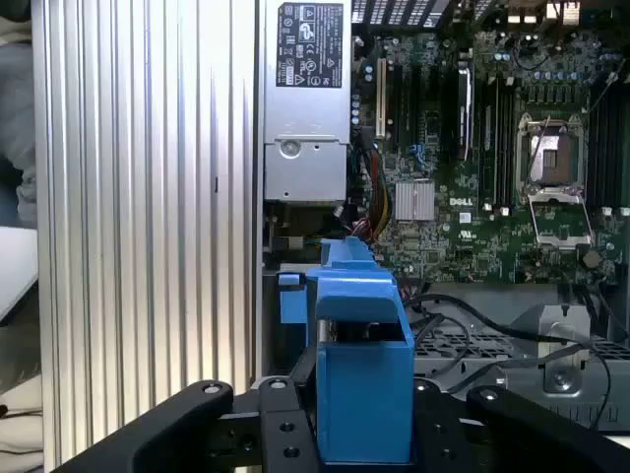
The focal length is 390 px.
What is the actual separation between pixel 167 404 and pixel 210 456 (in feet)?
0.062

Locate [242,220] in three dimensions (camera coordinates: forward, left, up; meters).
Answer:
(0.471, 0.086, 0.026)

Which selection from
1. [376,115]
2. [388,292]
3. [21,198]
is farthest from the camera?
[21,198]

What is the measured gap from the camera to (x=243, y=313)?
1.550 feet

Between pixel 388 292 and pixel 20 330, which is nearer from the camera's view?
pixel 388 292

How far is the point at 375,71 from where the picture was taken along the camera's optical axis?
427 mm

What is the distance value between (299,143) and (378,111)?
0.169 meters

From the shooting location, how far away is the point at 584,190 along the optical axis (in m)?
0.437

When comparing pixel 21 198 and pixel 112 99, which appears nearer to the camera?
pixel 112 99

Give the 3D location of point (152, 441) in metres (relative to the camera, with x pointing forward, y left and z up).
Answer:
(0.085, 0.036, -0.044)

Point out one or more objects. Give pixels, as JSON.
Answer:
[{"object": "motherboard", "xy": [472, 148]}]

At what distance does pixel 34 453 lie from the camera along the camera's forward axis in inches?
22.00

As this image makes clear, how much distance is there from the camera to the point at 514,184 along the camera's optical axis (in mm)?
438

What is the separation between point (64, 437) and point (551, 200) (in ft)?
2.109

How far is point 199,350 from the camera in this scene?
472 millimetres

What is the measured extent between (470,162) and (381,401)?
400mm

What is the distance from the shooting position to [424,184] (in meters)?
0.435

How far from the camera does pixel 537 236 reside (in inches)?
16.88
